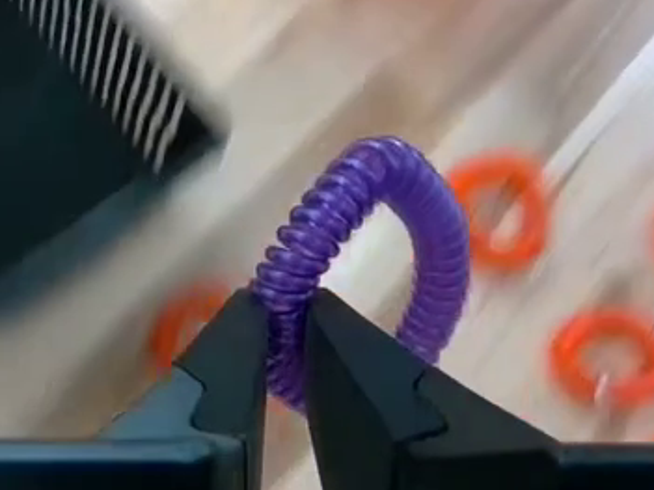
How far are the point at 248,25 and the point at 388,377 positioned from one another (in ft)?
0.757

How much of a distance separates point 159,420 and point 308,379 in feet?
0.126

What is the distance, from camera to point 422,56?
0.975ft

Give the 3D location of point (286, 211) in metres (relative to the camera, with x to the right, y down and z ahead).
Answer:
(-0.018, -0.014, 0.256)

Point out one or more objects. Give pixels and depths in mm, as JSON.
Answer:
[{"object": "purple spring keychain", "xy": [367, 248], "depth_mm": 265}]

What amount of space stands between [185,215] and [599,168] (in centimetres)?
20.6

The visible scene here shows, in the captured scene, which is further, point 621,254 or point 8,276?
point 621,254

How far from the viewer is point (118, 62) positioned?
0.211 m

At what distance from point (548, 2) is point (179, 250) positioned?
0.237 metres

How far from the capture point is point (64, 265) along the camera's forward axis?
190mm

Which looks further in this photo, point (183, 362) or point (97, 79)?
point (97, 79)

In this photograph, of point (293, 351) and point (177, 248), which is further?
point (177, 248)

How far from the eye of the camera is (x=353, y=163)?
99 mm

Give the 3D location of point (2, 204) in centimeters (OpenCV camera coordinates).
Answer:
(-12.4, -1.5, 21.5)

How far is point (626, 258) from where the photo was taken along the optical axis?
310 millimetres

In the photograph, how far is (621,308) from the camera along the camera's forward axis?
30.2cm

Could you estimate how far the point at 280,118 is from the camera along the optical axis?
0.869 feet

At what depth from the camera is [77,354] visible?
0.216 meters
